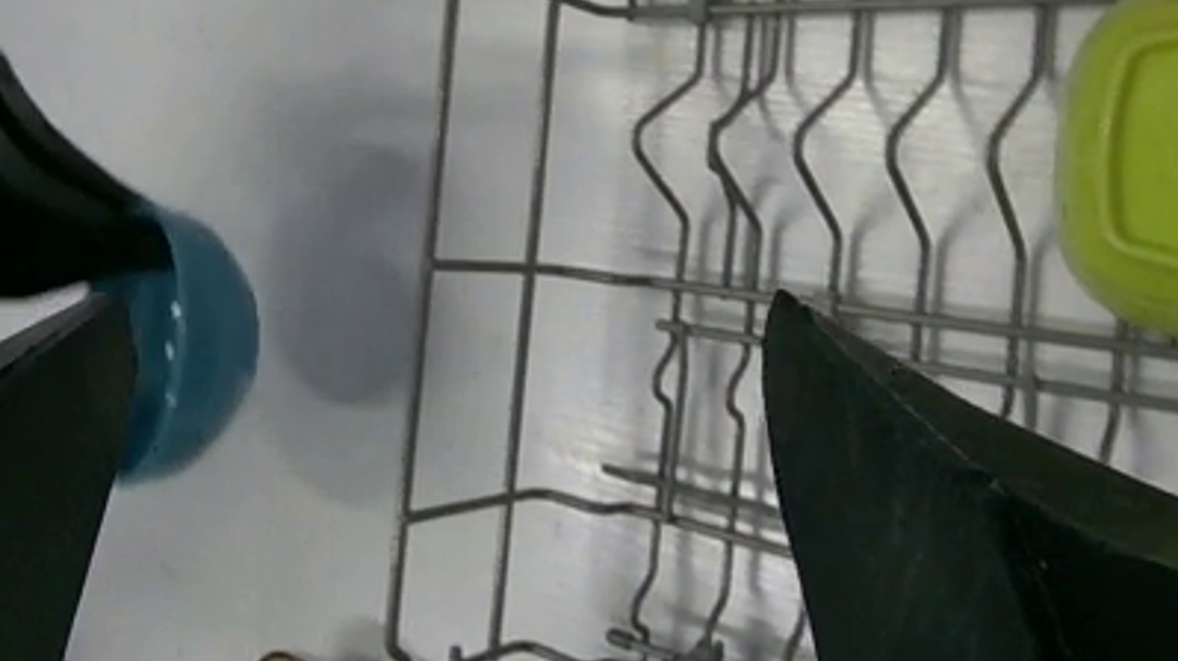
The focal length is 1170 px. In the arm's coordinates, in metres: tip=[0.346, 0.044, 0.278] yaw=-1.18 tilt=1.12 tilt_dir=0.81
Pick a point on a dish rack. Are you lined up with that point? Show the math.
Dish rack: pixel (718, 98)
Spot straight below the gripper: (1037, 304)
Gap right in the image ≈ -0.107 m
Gap up in the image ≈ 0.073 m
Image right, in the arm's axes = (cos(yaw), sin(yaw)) = (cos(-1.18), sin(-1.18)) = (0.381, -0.925)
Image up, in the arm's axes = (-sin(yaw), cos(yaw)) = (0.925, 0.381)
Move = gap right * image right + gap up * image up = -0.107 * (0.381, -0.925) + 0.073 * (0.925, 0.381) = (0.027, 0.127) m
Target = tip + move = (0.346, 0.044) + (0.027, 0.127) = (0.373, 0.171) m
Length of the move = sqrt(0.027^2 + 0.127^2) = 0.130 m
Lined up (within 0.02 m)? 0.130 >= 0.02, so no
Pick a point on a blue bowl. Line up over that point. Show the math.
Blue bowl: pixel (196, 311)
Spot straight below the gripper: (1037, 304)
Gap right in the image ≈ -0.278 m
Gap up in the image ≈ -0.005 m
Image right, in the arm's axes = (cos(yaw), sin(yaw)) = (cos(-1.18), sin(-1.18)) = (0.381, -0.925)
Image up, in the arm's axes = (-sin(yaw), cos(yaw)) = (0.925, 0.381)
Move = gap right * image right + gap up * image up = -0.278 * (0.381, -0.925) + (-0.005) * (0.925, 0.381) = (-0.111, 0.255) m
Target = tip + move = (0.346, 0.044) + (-0.111, 0.255) = (0.235, 0.299) m
Length of the move = sqrt((-0.111)^2 + 0.255^2) = 0.278 m
Lined up before moving (within 0.02 m)? 0.278 >= 0.02, so no
